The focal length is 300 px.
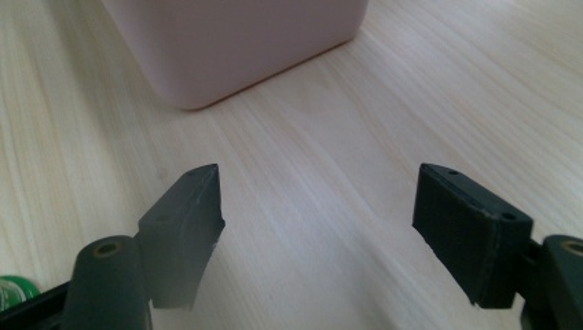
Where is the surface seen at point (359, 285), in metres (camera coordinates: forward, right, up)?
(0.128, 0.029, -0.052)

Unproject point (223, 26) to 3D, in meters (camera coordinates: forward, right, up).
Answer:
(0.143, -0.032, 0.066)

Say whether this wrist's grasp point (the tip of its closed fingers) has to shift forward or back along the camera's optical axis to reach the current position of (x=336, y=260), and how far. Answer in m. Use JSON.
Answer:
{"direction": "forward", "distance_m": 0.021}

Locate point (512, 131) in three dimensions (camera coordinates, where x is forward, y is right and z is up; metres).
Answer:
(0.169, 0.126, 0.019)

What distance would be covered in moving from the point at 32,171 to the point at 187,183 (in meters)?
0.127

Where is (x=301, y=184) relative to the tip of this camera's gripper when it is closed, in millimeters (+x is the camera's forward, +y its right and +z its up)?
(39, -3, -4)

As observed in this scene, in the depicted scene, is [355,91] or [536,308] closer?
[536,308]

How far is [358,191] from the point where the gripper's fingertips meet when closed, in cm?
4.5

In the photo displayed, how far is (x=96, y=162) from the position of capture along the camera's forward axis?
0.520 ft

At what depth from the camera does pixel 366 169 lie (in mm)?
156

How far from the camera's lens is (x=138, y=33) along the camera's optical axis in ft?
0.435

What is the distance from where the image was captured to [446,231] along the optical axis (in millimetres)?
83

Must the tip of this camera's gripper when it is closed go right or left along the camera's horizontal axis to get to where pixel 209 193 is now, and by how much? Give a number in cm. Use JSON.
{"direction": "left", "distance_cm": 3.3}

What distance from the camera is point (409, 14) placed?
22.6 cm

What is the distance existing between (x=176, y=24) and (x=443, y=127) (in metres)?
0.148

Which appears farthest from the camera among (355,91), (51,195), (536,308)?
(355,91)

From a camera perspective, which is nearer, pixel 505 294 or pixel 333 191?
pixel 505 294

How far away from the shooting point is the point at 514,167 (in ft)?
0.516

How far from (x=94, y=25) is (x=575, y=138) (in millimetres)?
323

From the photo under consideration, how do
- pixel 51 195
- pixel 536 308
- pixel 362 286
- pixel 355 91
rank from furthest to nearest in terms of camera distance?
1. pixel 355 91
2. pixel 51 195
3. pixel 362 286
4. pixel 536 308

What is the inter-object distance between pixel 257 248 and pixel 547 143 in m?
0.168

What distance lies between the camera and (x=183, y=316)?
0.398 ft

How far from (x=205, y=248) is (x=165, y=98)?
4.46 inches

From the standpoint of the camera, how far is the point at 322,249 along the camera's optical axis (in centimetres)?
13.5

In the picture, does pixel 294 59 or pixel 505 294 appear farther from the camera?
pixel 294 59

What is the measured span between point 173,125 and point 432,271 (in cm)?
15.2

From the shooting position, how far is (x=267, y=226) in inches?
5.55
